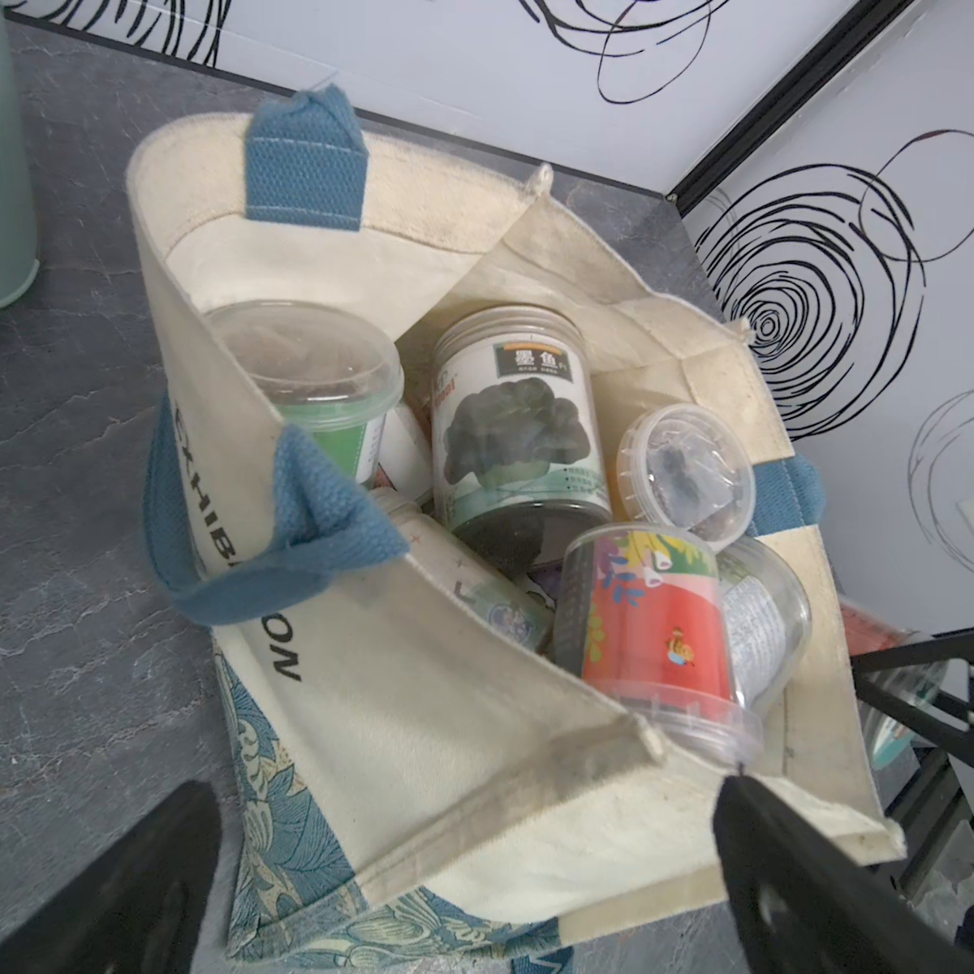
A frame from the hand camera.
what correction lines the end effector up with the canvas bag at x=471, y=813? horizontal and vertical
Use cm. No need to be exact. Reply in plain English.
Adjust 0 centimetres to the right and 6 centimetres down.
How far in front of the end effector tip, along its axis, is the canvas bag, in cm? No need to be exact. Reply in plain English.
4 centimetres or so.
